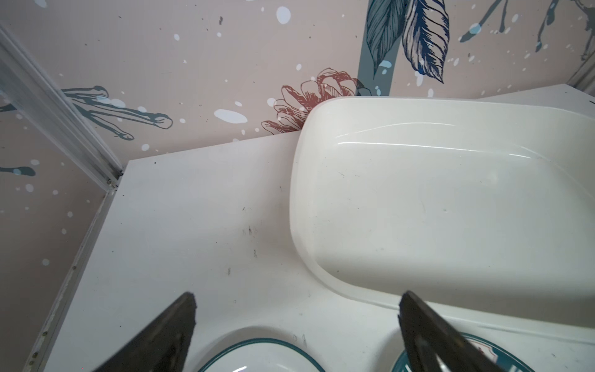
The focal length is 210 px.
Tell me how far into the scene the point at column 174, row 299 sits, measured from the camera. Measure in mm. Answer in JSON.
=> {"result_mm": 267}
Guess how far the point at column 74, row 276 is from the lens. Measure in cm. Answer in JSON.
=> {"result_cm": 33.9}
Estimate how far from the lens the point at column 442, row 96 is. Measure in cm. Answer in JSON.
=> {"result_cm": 52.9}
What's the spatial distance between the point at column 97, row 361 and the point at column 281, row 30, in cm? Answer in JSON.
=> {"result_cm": 48.7}
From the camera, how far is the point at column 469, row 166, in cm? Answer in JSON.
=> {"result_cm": 37.8}
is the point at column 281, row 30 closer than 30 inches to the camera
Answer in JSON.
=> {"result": true}
